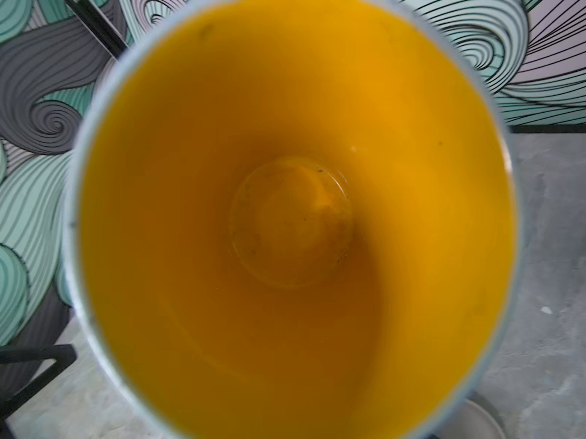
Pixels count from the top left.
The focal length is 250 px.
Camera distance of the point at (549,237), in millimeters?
around 303 mm
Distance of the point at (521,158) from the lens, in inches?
around 14.2 in
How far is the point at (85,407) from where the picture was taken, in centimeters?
around 44.2 cm
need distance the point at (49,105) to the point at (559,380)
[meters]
around 0.916 m
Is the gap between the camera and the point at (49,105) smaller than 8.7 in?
no
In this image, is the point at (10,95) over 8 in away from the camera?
yes
